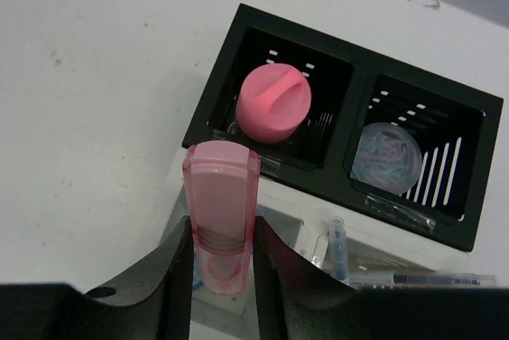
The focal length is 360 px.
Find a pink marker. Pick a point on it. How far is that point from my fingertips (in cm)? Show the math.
Where the fingertips would meet: at (224, 217), depth ≈ 14.9 cm
Pink marker: at (222, 214), depth ≈ 13.3 cm
Ahead = object depth - fingertip depth = 13.3 - 14.9 = -1.6 cm
Right of the fingertips ≈ 0.0 cm
Down from the fingertips ≈ -0.3 cm
Total distance = sqrt(ahead^2 + right^2 + down^2) = sqrt((-1.6)^2 + 0.0^2 + (-0.3)^2) = 1.6 cm
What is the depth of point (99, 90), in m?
0.355
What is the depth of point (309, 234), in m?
0.207
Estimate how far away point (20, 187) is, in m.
0.330
